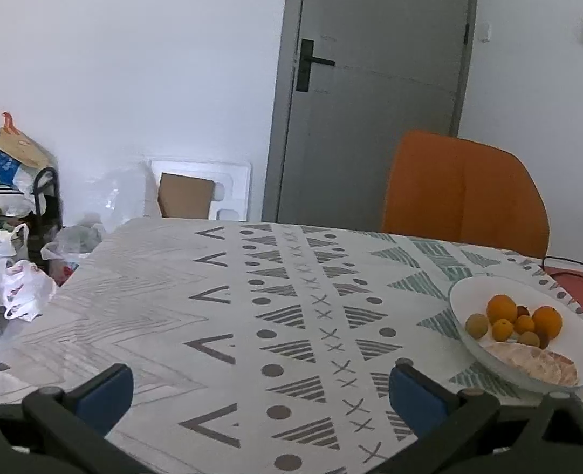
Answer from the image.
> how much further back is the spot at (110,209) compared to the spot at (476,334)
3.9 ft
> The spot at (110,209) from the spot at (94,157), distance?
1.0 ft
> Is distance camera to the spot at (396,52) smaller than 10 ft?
yes
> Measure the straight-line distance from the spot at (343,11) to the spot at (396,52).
1.0 ft
